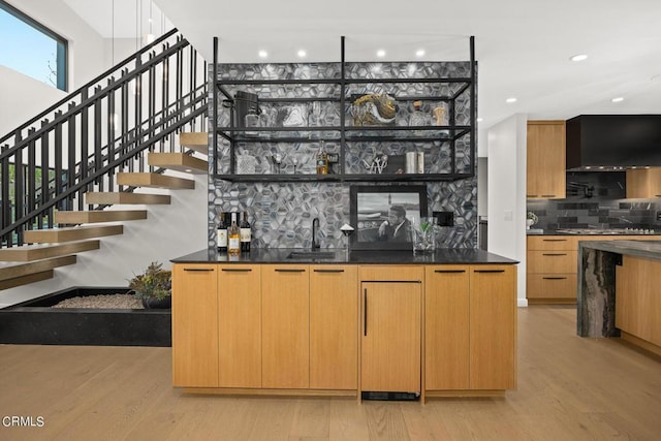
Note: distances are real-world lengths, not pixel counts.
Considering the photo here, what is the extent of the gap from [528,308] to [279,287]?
158 inches

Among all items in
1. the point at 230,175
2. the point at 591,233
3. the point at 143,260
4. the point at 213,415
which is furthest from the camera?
the point at 591,233

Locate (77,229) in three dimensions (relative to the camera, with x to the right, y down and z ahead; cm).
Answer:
(-244, 9, 406)

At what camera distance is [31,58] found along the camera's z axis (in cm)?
603

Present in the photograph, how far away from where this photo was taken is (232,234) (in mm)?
3152

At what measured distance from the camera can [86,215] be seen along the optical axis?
156 inches

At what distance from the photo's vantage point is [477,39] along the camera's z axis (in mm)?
3166

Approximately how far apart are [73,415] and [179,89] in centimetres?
341

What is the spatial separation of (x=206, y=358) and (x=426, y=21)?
2.72m

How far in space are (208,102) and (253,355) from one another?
2.49 m

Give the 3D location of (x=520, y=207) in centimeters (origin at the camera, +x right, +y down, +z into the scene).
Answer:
(247, -17, 546)

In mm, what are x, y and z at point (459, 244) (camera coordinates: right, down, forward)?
(1081, 200, 3525)

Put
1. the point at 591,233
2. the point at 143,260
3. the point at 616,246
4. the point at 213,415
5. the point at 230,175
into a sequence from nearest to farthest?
the point at 213,415 → the point at 230,175 → the point at 616,246 → the point at 143,260 → the point at 591,233

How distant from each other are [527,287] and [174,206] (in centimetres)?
465

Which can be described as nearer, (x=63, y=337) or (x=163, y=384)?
(x=163, y=384)

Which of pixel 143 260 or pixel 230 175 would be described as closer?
pixel 230 175

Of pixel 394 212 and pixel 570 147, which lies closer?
pixel 394 212

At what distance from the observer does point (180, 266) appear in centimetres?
275

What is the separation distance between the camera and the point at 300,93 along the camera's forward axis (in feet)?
11.8

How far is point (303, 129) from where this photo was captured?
10.6 feet

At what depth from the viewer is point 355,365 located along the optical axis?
2721mm

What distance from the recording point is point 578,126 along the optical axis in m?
5.67

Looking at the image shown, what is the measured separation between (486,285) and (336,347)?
105cm
